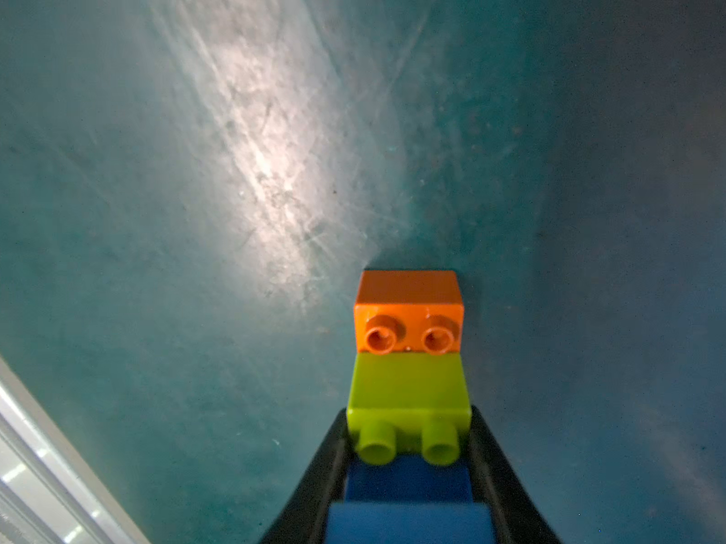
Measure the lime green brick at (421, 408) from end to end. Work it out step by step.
Actual span: about 3.1 cm
Opposite edges: (347, 408), (470, 409)
Apparent span = sqrt((470 - 347)^2 + (409 - 408)^2) = 123 px
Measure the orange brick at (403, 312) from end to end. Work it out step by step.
Actual span: about 3.0 cm
Opposite edges: (354, 312), (463, 312)
Apparent span = 463 - 354 = 109 px
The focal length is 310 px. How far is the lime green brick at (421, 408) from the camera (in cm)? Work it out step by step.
Distance = focal length * actual span / apparent span = 310 * 3.1 / 123 = 7.8 cm
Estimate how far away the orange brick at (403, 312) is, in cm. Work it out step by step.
Distance = focal length * actual span / apparent span = 310 * 3.0 / 109 = 8.5 cm
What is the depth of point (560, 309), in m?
0.111
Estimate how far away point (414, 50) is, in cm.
7.8
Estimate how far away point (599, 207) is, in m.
0.095
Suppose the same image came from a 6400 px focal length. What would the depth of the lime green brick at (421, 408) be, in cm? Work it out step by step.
Distance = focal length * actual span / apparent span = 6400 * 3.1 / 123 = 161.3 cm
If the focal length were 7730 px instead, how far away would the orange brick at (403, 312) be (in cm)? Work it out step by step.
Distance = focal length * actual span / apparent span = 7730 * 3.0 / 109 = 212.8 cm
